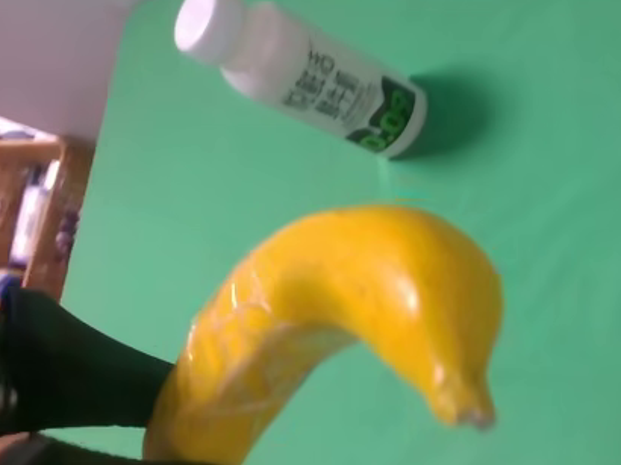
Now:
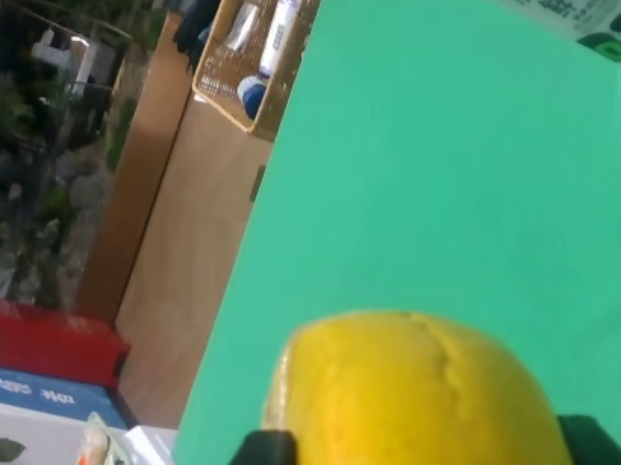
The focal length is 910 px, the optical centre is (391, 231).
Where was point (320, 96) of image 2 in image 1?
[106, 246]
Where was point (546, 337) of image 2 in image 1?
[360, 374]
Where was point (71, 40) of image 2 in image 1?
out of view
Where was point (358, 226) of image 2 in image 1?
[168, 344]
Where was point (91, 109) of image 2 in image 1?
out of view
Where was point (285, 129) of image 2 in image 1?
[72, 284]
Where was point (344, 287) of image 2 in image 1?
hidden
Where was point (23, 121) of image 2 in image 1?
out of view
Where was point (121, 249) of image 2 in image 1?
out of view
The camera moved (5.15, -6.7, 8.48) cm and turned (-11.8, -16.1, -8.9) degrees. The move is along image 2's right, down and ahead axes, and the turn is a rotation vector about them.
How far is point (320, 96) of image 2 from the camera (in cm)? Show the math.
In image 1: (106, 246)
Lens distortion: small
With the camera's turn undone = (106, 246) rotated by (11.8, 16.1, 8.9) degrees = (383, 36)
Disparity in x = 383 - 320 = 63 px
Pixels from centre = 383 - 391 = -8 px
Depth = (focal length * move right - pixels from centre * move ahead) / disparity = (910 * 5.15 - (-8) * 8.48) / 63 = (4686.5 - (-67.84)) / 63 = 4754.34 / 63 = 75.5 cm
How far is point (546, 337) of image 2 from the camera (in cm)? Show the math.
In image 1: (360, 374)
Lens distortion: small
With the camera's turn undone = (360, 374) rotated by (11.8, 16.1, 8.9) degrees = (611, 200)
Disparity in y = 200 - 337 = -137 px
Pixels from centre = 200 - 231 = -31 px
Depth = (focal length * move down - pixels from centre * move ahead) / disparity = (910 * (-6.7) - (-31) * 8.48) / (-137) = (-6097 - (-262.88)) / (-137) = -5834.12 / (-137) = 42.6 cm
